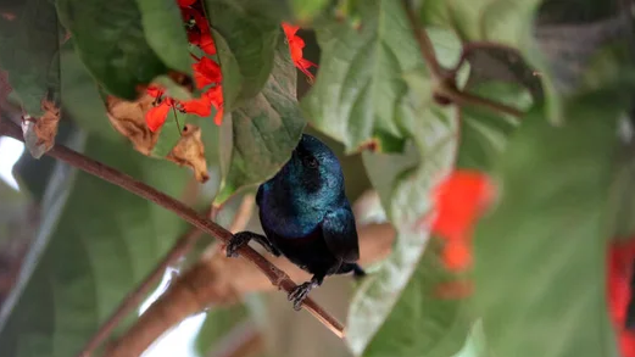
Estimate the camera's range to the large green leaf seen at (415, 268).

~369 millimetres

Estimate the camera's range to the thin twig seen at (182, 213).

~458 millimetres

In the real world, how wide is the thin twig seen at (182, 213)?

~5 millimetres

